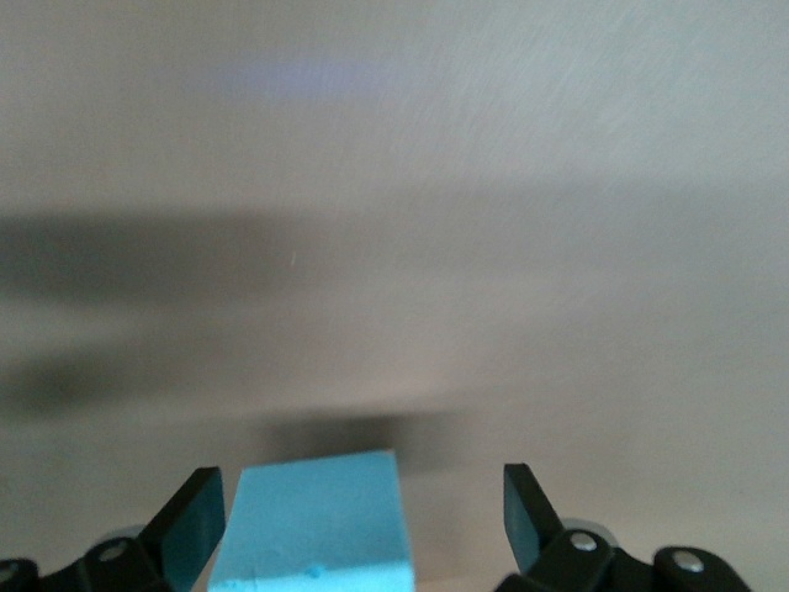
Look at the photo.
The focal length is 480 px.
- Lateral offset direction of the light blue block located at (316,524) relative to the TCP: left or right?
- Left
